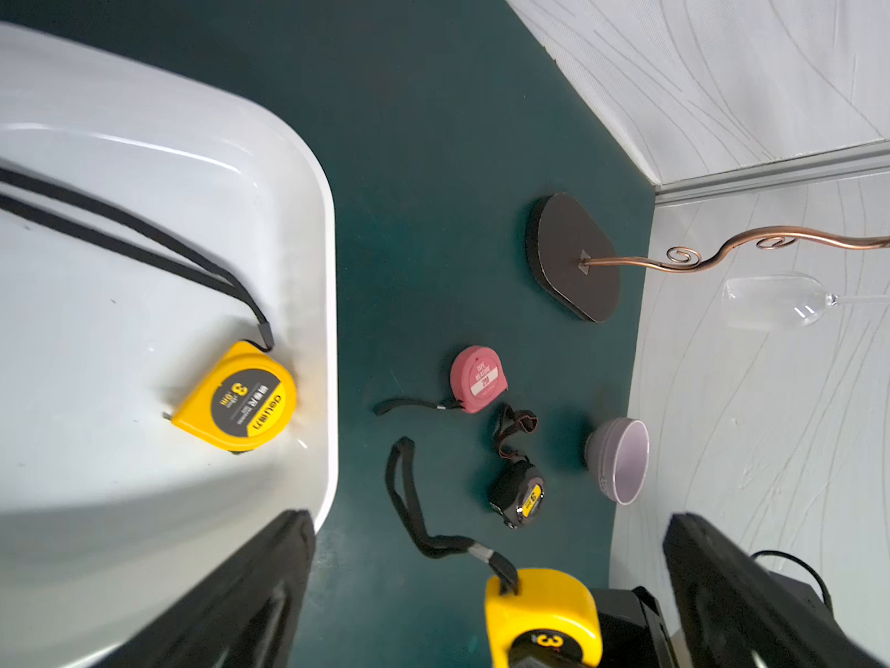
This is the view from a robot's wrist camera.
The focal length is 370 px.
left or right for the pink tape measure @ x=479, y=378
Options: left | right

left

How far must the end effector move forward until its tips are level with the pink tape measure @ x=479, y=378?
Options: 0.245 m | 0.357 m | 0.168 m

0.245 m

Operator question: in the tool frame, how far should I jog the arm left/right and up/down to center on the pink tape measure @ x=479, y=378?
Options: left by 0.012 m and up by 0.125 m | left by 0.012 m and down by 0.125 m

left by 0.012 m and down by 0.125 m

